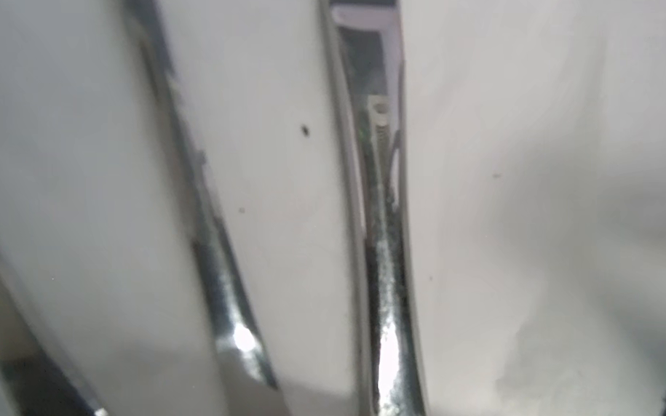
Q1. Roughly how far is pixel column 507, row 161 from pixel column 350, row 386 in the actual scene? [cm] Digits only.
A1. 5.0

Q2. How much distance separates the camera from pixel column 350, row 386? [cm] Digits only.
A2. 8.6

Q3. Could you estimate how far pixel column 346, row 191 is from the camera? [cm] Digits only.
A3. 8.0

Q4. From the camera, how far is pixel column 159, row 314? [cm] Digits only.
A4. 7.0

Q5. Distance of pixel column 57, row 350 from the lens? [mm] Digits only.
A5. 65

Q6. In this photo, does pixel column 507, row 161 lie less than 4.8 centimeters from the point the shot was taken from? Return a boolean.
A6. False

